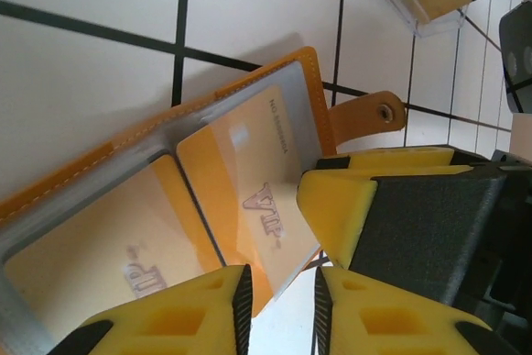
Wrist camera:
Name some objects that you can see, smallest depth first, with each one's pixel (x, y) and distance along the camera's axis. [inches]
orange VIP card: [146, 235]; 4.6 in
orange VIP card: [244, 171]; 5.5 in

